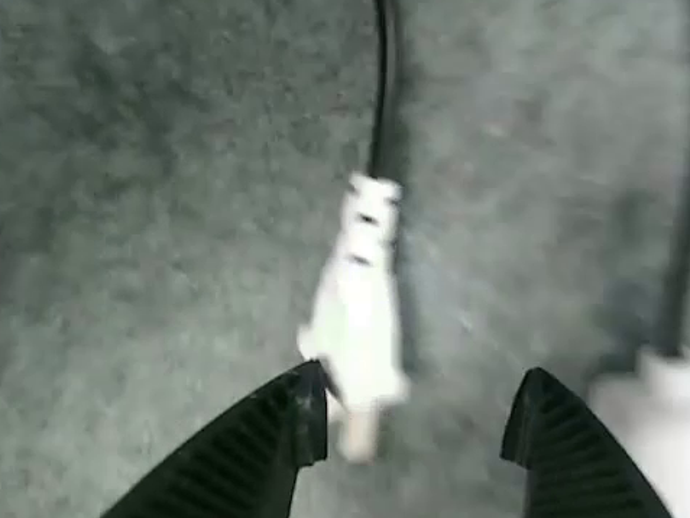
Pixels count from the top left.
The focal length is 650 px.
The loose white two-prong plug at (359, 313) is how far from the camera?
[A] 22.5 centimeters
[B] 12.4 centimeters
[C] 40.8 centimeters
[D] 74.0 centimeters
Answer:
B
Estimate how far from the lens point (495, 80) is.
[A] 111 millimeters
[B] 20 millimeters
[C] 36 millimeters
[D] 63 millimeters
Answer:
A
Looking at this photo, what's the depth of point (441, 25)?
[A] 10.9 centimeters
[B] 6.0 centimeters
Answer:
A
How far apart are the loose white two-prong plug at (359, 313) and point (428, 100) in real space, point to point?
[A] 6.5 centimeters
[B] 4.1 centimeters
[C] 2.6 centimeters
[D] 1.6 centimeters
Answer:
B
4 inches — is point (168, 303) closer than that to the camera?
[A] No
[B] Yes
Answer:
A
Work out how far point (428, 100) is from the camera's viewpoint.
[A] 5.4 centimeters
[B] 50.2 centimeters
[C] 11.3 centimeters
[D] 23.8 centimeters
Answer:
C
